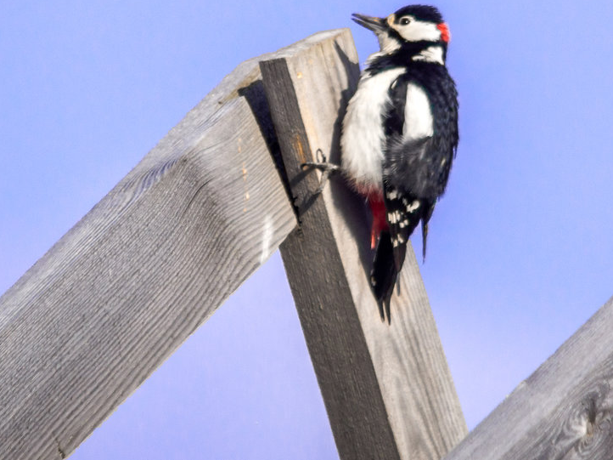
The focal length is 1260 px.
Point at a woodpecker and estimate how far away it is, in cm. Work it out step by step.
Location: (401, 133)
Edge pixels: (382, 319), (413, 5)
Apparent size = √((413 - 382)² + (319 - 5)²) = 316 px
Real size ≈ 21.0 cm
Distance from the camera = focal length × real size / apparent size = 1260 × 21.0 / 316 = 83.7 cm
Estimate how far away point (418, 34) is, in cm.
102.9
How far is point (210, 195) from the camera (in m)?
0.60
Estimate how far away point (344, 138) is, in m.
0.67
